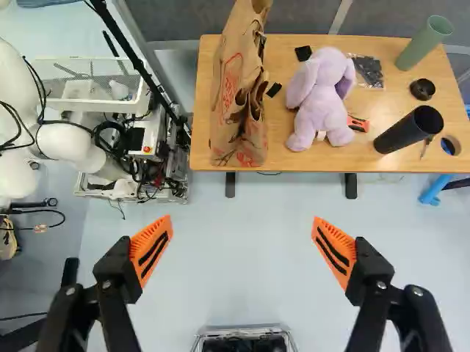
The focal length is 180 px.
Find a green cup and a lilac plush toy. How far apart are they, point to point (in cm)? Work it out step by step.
Green cup: pixel (428, 43), depth ~ 55.7 cm
Lilac plush toy: pixel (324, 81), depth ~ 51.3 cm
Gap across the image ~ 43.2 cm
Depth gap = 55.7 - 51.3 = 4.4 cm
Total distance = sqrt(gap across the image**2 + depth gap**2) = sqrt(43.2**2 + 4.4**2) = 43.4 cm
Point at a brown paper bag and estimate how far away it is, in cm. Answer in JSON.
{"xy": [245, 43], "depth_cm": 36.9}
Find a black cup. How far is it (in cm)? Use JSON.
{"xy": [423, 122], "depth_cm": 49.3}
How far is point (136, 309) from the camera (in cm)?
114.3
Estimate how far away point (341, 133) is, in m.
0.552
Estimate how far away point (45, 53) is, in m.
1.634
